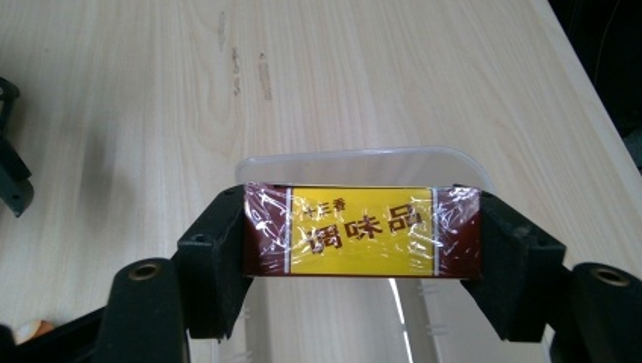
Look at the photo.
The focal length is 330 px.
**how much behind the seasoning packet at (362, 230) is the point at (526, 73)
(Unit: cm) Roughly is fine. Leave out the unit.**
24

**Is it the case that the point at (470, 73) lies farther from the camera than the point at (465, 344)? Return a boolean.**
true

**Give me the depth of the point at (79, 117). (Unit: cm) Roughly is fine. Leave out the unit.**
25

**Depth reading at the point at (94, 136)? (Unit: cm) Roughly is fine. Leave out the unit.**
25

